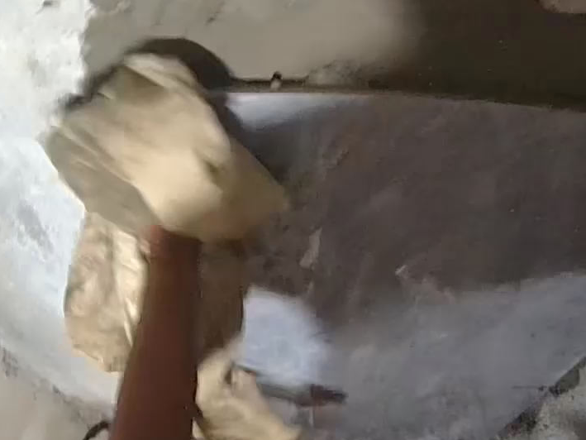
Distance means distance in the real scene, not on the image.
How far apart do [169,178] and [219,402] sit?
1.960ft

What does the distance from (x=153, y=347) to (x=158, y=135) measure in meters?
0.170

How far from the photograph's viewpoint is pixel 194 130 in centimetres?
33.2

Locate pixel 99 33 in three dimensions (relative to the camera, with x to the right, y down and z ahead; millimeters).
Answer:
(-151, -152, 368)

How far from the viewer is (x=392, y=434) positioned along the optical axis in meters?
1.493

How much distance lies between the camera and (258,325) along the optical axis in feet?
2.378

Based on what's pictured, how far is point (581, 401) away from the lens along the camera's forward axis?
730mm

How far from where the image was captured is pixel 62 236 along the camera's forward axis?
63.8cm

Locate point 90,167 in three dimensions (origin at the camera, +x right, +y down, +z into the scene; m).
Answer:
(-0.150, -0.040, 0.358)

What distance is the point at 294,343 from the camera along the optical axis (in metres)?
0.775

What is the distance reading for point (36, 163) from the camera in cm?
50.8

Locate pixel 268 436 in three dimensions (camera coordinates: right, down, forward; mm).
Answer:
(-37, 396, 875)

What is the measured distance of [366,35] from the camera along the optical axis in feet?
1.139

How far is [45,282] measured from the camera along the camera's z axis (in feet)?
2.511
